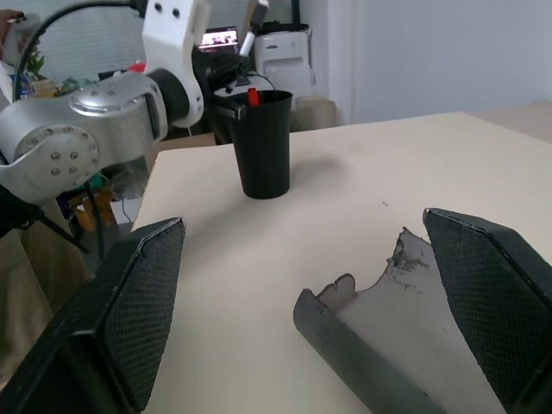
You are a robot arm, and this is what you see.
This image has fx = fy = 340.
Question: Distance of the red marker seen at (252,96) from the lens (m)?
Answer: 0.352 metres

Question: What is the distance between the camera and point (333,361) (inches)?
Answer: 7.9 inches

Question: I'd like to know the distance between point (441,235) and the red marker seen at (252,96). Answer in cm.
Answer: 29.5 centimetres

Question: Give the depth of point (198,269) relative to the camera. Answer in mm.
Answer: 310 millimetres

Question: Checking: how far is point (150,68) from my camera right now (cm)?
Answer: 29.1 centimetres

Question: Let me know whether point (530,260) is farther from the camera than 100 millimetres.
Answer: no

